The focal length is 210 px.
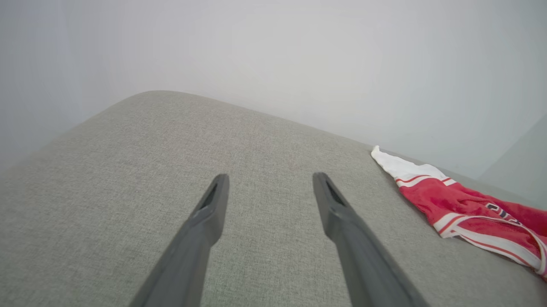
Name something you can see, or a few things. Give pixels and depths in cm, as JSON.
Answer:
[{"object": "pale wall", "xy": [256, 43], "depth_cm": 52.2}]

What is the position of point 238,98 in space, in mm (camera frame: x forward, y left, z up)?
(606, 101, 187)

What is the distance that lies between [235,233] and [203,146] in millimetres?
145

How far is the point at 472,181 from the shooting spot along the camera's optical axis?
0.461m

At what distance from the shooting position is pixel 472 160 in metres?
0.672

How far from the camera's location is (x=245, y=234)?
0.675 feet

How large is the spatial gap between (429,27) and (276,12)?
362 mm

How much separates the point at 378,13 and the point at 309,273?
56.3 centimetres

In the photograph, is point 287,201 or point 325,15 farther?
point 325,15

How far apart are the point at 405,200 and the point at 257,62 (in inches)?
18.37

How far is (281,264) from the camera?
0.193 meters

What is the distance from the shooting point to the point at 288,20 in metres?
0.488

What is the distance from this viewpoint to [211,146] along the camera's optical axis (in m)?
0.300

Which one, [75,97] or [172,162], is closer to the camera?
[172,162]

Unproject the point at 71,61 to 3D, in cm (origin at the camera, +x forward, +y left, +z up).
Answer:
(58.9, 60.1, 30.4)

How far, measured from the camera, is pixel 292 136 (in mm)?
386

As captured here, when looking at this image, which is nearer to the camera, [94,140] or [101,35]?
[94,140]

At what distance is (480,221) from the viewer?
28.6 cm
